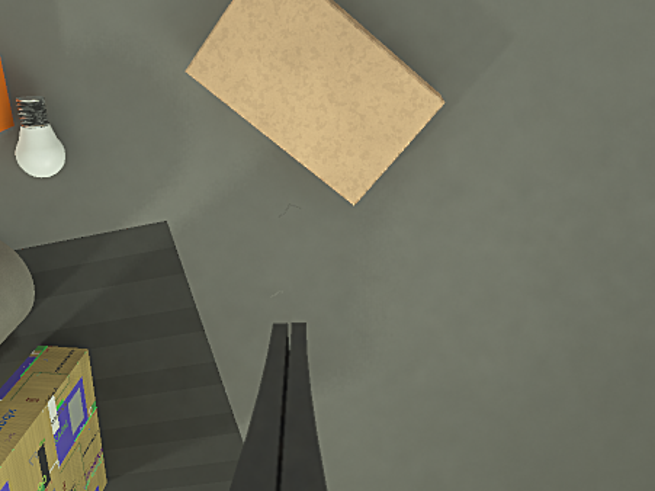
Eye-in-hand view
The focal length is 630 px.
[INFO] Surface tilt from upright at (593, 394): 90°
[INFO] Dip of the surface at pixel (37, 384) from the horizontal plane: 90°
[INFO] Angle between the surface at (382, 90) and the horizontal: 0°
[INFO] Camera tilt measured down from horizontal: 67°
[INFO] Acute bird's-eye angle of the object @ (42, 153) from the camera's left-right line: 90°
